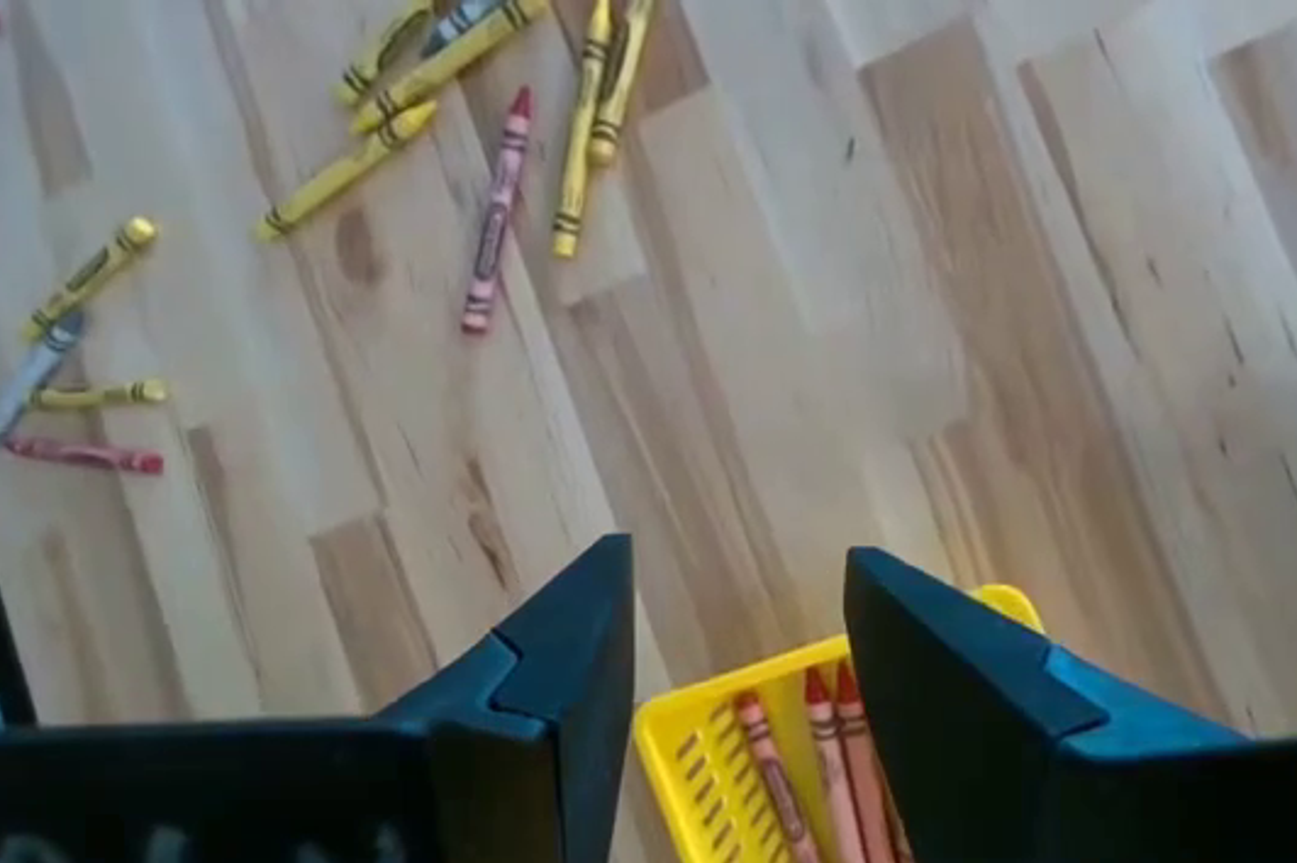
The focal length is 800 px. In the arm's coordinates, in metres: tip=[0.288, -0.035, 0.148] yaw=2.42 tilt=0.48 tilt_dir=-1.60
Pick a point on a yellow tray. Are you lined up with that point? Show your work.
Yellow tray: at (688, 739)
Going straight down, the gripper lands at: (870, 498)
Offset right in the picture ≈ -0.049 m
Offset up in the picture ≈ -0.071 m
Picture right, in the arm's axes = (cos(yaw), sin(yaw)) = (cos(2.42), sin(2.42)) = (-0.751, 0.661)
Picture up, in the arm's axes = (-sin(yaw), cos(yaw)) = (-0.661, -0.751)
Move = offset right × picture right + offset up × picture up = -0.049 × (-0.751, 0.661) + (-0.071) × (-0.661, -0.751) = (0.084, 0.021) m
Target = tip + move = (0.288, -0.035) + (0.084, 0.021) = (0.372, -0.014) m
Distance to move = √(0.084² + 0.021²) = 0.087 m
Lined up (within 0.02 m)? 0.087 ≥ 0.02, so no
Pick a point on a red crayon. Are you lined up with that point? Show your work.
Red crayon: at (515, 132)
Going straight down, the gripper lands at: (870, 498)
Offset right in the picture ≈ -0.126 m
Offset up in the picture ≈ 0.131 m
Picture right, in the arm's axes = (cos(yaw), sin(yaw)) = (cos(2.42), sin(2.42)) = (-0.751, 0.661)
Picture up, in the arm's axes = (-sin(yaw), cos(yaw)) = (-0.661, -0.751)
Move = offset right × picture right + offset up × picture up = -0.126 × (-0.751, 0.661) + 0.131 × (-0.661, -0.751) = (0.008, -0.182) m
Target = tip + move = (0.288, -0.035) + (0.008, -0.182) = (0.296, -0.217) m
Distance to move = √(0.008² + (-0.182)²) = 0.182 m
Lined up (within 0.02 m)? 0.182 ≥ 0.02, so no
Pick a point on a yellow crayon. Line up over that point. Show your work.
Yellow crayon: at (137, 232)
Going straight down, the gripper lands at: (870, 498)
Offset right in the picture ≈ -0.308 m
Offset up in the picture ≈ 0.107 m
Picture right, in the arm's axes = (cos(yaw), sin(yaw)) = (cos(2.42), sin(2.42)) = (-0.751, 0.661)
Picture up, in the arm's axes = (-sin(yaw), cos(yaw)) = (-0.661, -0.751)
Move = offset right × picture right + offset up × picture up = -0.308 × (-0.751, 0.661) + 0.107 × (-0.661, -0.751) = (0.161, -0.284) m
Target = tip + move = (0.288, -0.035) + (0.161, -0.284) = (0.449, -0.319) m
Distance to move = √(0.161² + (-0.284)²) = 0.326 m
Lined up before the move (within 0.02 m)? 0.326 ≥ 0.02, so no
